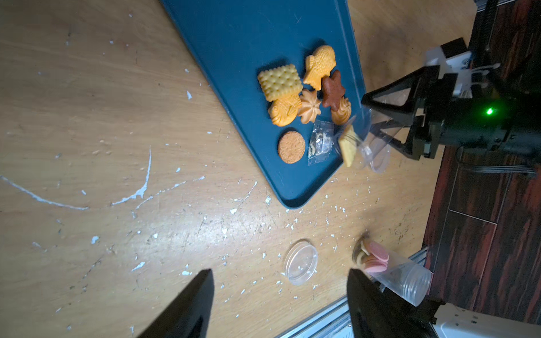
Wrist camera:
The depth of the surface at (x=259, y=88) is 23cm.
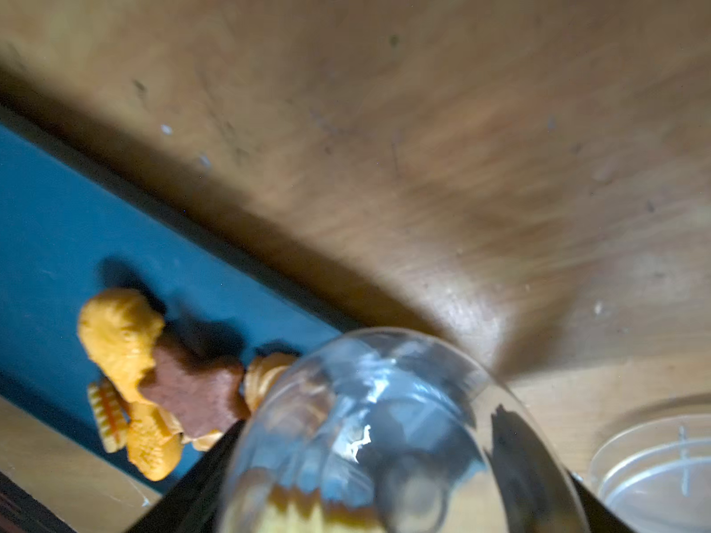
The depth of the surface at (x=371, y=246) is 9cm.
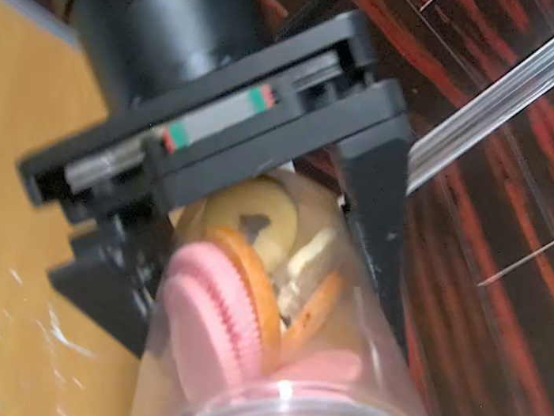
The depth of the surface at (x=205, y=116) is 14cm.
